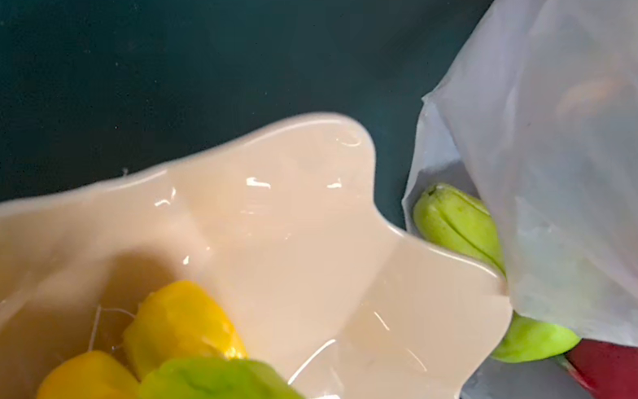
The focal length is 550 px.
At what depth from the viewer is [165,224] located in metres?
0.134

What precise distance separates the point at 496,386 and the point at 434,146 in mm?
127

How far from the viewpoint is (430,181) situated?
270 millimetres

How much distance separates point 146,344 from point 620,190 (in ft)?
0.433

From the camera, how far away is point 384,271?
190 mm

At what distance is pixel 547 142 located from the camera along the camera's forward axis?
184mm

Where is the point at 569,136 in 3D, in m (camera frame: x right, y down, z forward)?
(0.068, -0.015, 0.181)

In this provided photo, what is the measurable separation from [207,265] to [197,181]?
0.118ft

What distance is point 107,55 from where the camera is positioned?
6.30 inches

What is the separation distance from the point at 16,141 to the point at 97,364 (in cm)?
6.7

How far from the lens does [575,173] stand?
17.7 centimetres

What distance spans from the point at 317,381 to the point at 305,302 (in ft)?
0.123

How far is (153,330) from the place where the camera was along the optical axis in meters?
0.127

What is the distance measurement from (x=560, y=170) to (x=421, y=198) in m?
0.087

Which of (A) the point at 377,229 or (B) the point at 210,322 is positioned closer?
(B) the point at 210,322

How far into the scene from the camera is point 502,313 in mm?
199

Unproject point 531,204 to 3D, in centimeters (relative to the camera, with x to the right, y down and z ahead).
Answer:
(5.9, 0.3, 18.1)

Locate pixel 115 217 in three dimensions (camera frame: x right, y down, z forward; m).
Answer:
(-0.046, 0.004, 0.118)

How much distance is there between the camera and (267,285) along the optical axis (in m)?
0.176
